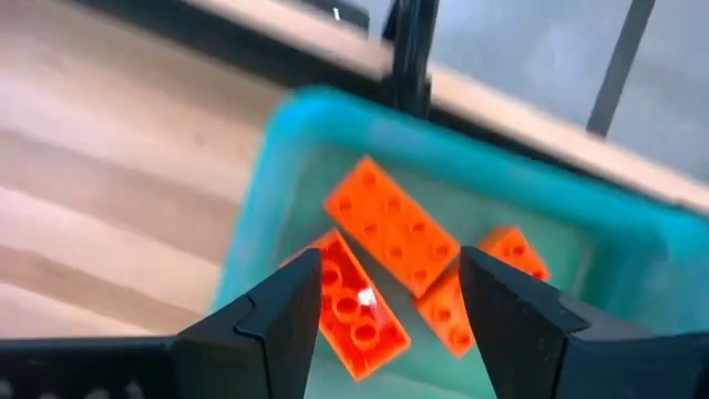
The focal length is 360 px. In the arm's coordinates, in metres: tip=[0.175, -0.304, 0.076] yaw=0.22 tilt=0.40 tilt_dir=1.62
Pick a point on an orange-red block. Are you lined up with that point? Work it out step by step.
Orange-red block: pixel (370, 206)
Where the gripper would land: (375, 243)
Gap right in the image ≈ -0.002 m
Gap up in the image ≈ 0.018 m
Image right, in the arm's axes = (cos(yaw), sin(yaw)) = (cos(0.22), sin(0.22)) = (0.976, 0.218)
Image up, in the arm's axes = (-sin(yaw), cos(yaw)) = (-0.218, 0.976)
Move = gap right * image right + gap up * image up = -0.002 * (0.976, 0.218) + 0.018 * (-0.218, 0.976) = (-0.006, 0.017) m
Target = tip + move = (0.175, -0.304) + (-0.006, 0.017) = (0.169, -0.287) m
Distance to move = sqrt((-0.006)^2 + 0.017^2) = 0.018 m
Lined up (within 0.02 m)? 0.018 < 0.02, so yes
